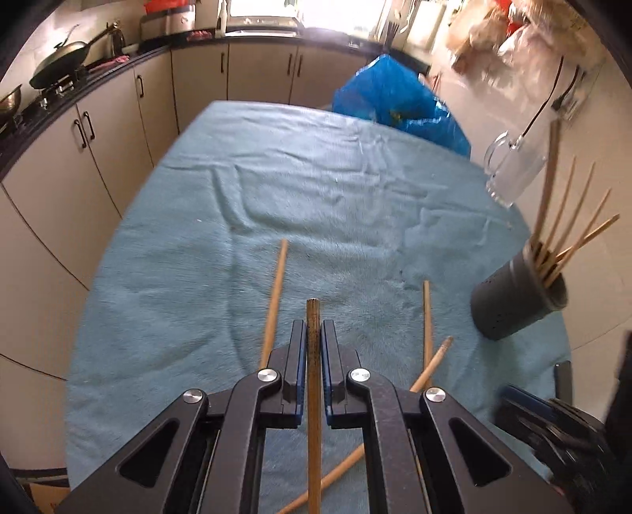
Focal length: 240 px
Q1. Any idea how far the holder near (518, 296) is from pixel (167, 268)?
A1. about 325 mm

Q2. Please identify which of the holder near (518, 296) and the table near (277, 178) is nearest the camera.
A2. the holder

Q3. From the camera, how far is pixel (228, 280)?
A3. about 196 mm

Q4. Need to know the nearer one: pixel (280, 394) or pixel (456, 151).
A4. pixel (280, 394)

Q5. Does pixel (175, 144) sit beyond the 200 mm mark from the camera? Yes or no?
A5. yes

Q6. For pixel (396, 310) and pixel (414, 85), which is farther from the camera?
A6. pixel (414, 85)

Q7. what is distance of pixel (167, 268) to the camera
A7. about 188 mm

